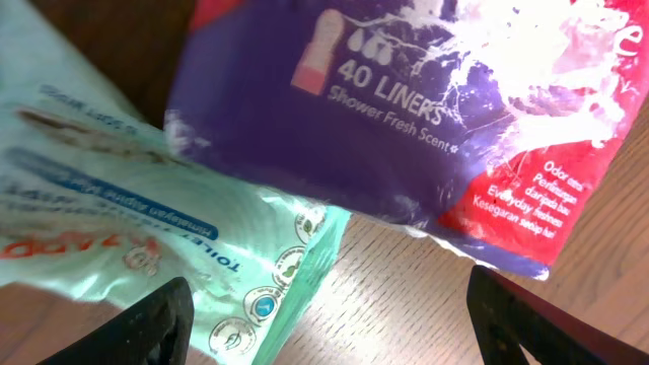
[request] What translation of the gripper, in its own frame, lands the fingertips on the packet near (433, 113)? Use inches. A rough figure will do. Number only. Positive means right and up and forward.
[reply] 1, 2, 1
